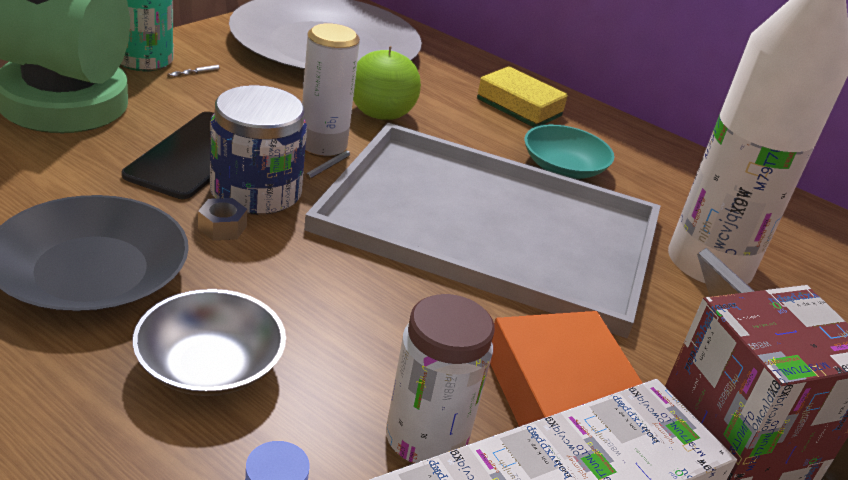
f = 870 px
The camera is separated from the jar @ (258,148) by 79.0 cm.
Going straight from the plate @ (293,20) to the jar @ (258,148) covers 49.0 cm.
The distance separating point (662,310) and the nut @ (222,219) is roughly 41.4 cm.
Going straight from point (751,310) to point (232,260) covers 46.3 cm.
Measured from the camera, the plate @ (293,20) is 122.4 cm away.
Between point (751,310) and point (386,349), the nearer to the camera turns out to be point (751,310).
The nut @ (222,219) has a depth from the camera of 78.9 cm.
